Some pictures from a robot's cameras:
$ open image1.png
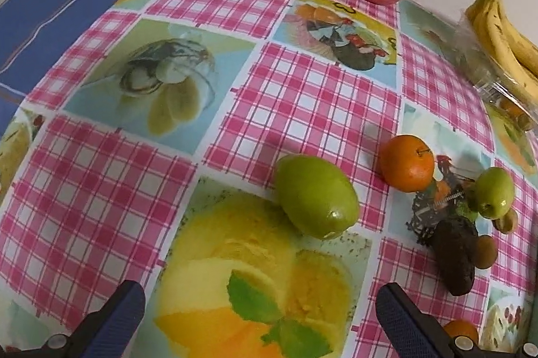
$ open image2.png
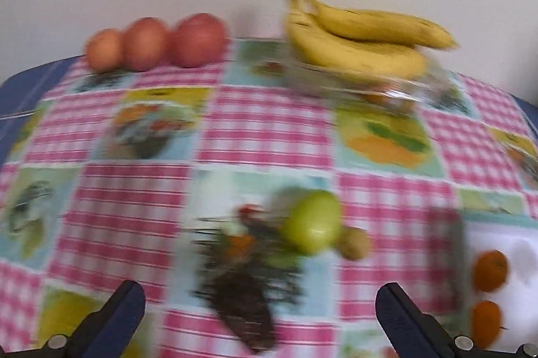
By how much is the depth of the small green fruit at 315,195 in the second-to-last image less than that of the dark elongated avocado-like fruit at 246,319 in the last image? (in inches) 0.9
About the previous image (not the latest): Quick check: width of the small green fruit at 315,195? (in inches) 1.4
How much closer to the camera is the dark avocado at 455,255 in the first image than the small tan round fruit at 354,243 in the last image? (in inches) 1.6
